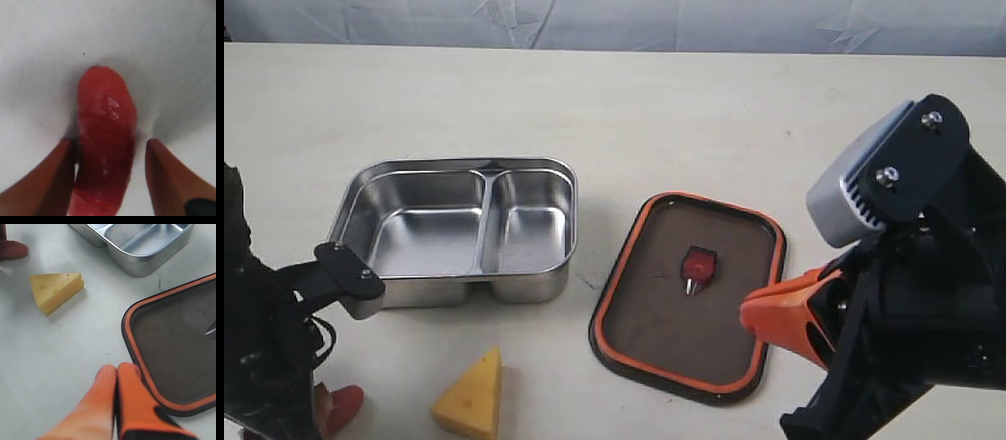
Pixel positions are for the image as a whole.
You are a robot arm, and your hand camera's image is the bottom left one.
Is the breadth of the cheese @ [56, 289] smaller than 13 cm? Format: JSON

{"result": true}

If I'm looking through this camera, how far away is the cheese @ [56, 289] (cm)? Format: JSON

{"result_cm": 33.3}

